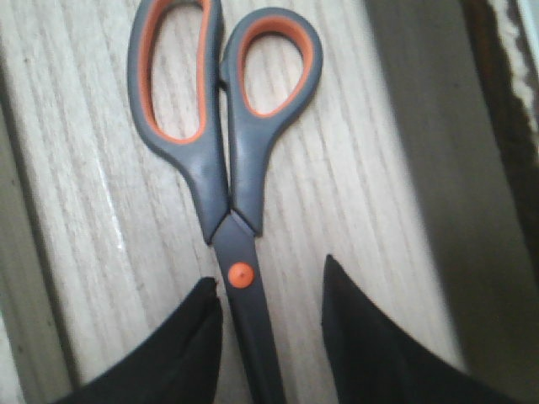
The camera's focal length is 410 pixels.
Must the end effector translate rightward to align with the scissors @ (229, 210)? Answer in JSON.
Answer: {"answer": false}
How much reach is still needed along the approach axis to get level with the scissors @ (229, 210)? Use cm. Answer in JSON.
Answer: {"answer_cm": 5.3}
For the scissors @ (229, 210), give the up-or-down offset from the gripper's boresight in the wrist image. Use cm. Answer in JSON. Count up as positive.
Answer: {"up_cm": 0.6}
